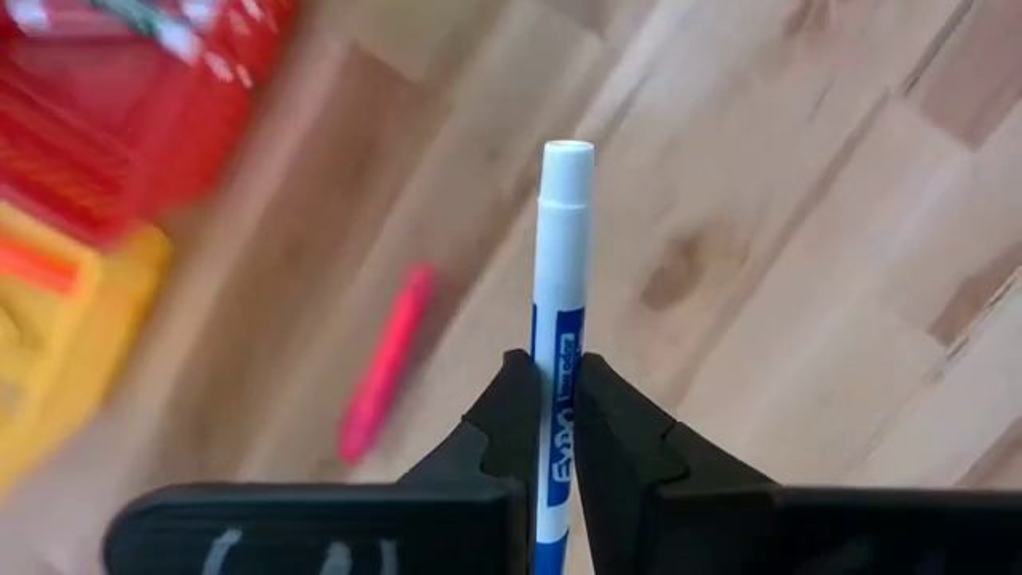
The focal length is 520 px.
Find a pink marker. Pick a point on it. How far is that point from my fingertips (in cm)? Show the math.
Where the fingertips would meet: pixel (562, 382), depth ≈ 11.0 cm
Pink marker: pixel (368, 414), depth ≈ 21.3 cm
Ahead = object depth − fingertip depth = 21.3 − 11.0 = 10.3 cm
Right of the fingertips ≈ -7.1 cm
Down from the fingertips ≈ 3.2 cm
Distance = √(ahead² + right² + down²) = √(10.3² + (-7.1)² + 3.2²) = 12.9 cm
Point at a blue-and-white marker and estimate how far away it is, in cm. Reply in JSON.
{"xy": [566, 182], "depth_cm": 8.3}
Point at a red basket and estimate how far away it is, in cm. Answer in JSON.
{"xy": [122, 118], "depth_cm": 19.4}
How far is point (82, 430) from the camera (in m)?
0.226
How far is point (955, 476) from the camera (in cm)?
22.0
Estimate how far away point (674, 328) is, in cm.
21.0
